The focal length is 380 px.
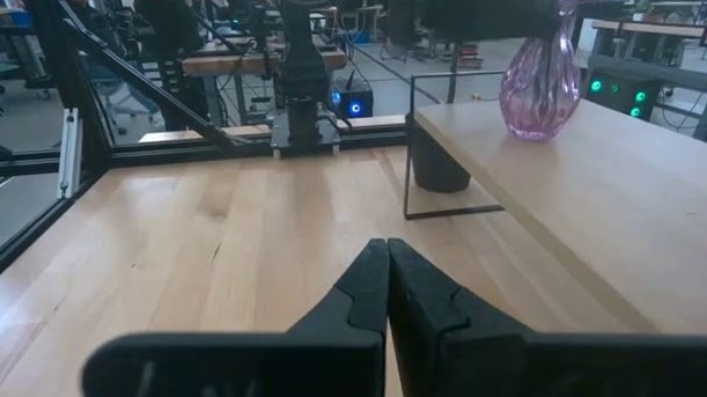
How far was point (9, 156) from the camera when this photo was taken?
63.6 cm

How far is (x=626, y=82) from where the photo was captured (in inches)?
117.69

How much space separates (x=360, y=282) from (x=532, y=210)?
0.577ft

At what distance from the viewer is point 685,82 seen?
277.1 centimetres

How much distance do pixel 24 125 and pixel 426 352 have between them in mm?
4039

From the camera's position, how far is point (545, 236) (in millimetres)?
205

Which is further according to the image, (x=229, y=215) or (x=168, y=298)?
(x=229, y=215)

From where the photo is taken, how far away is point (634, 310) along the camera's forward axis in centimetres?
15.2

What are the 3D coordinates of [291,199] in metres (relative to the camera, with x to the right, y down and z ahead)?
(-0.088, 0.001, 0.531)

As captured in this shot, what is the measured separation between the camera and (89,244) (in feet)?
1.46

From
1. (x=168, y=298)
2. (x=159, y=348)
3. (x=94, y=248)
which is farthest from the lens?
(x=94, y=248)

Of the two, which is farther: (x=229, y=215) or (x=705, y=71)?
(x=705, y=71)

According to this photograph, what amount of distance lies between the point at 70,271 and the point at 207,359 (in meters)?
0.47

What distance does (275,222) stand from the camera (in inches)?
18.91

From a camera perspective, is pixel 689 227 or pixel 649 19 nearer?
pixel 689 227

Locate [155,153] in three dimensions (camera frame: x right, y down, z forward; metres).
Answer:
(-0.345, -0.079, 0.651)

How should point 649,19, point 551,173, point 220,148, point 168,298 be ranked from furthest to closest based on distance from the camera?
point 649,19 → point 220,148 → point 168,298 → point 551,173

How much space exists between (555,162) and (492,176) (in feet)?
0.17

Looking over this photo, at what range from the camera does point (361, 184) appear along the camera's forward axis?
566 millimetres

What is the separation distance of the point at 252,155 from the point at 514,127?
0.47 metres

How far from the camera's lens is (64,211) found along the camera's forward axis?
0.52 meters

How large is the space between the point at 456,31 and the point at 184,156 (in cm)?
52.6

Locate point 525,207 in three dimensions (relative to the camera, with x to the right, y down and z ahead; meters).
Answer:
(0.102, 0.005, 0.222)
